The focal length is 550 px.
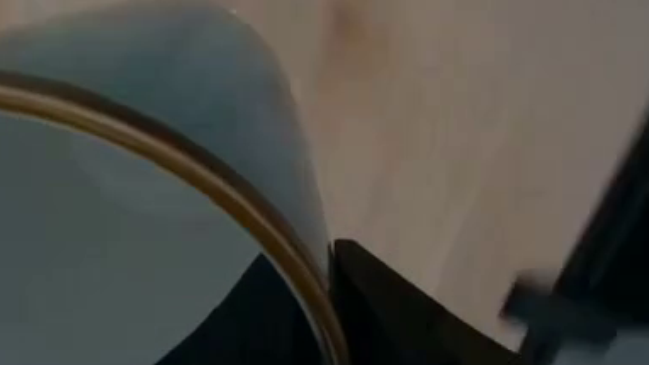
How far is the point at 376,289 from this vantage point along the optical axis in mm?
83

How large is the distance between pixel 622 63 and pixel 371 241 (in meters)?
0.142

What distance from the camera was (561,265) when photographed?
0.987 feet

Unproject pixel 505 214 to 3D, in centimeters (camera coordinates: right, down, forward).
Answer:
(9.0, 1.6, 28.8)

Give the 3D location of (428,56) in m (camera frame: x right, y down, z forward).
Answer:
(0.047, -0.057, 0.256)

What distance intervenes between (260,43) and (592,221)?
189 millimetres

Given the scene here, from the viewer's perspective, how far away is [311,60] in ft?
0.827

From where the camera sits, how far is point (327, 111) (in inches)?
10.29

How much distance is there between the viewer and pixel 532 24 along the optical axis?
0.253m

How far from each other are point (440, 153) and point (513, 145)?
1.36 inches

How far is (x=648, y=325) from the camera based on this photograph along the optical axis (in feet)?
1.042

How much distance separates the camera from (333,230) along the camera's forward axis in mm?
285

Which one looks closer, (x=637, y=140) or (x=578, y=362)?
(x=637, y=140)

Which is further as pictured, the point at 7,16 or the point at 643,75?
the point at 643,75

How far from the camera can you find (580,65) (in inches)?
10.29

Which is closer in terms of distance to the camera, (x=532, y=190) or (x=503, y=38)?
(x=503, y=38)

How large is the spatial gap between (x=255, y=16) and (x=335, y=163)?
8.0 cm

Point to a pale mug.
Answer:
(11,235)
